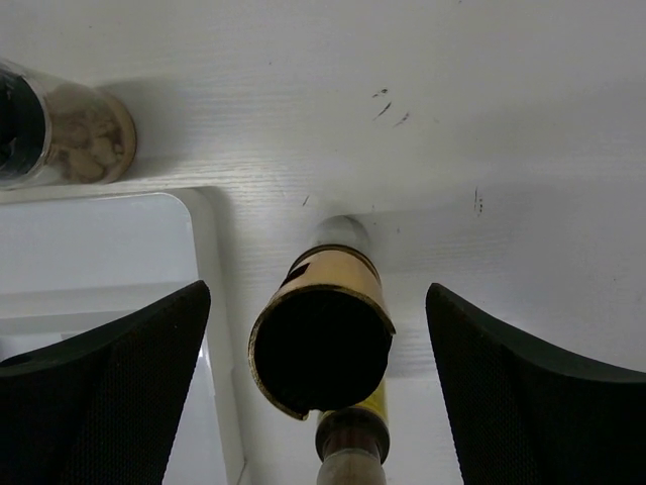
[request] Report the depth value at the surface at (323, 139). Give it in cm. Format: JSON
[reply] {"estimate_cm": 26.7}
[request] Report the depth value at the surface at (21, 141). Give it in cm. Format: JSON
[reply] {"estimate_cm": 18.0}
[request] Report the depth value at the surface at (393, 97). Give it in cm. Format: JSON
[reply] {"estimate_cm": 26.1}
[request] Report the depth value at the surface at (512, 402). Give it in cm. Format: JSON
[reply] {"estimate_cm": 7.8}
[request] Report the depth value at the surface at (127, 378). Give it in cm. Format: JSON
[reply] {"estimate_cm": 9.1}
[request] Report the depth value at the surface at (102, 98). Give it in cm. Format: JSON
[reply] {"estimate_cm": 24.9}
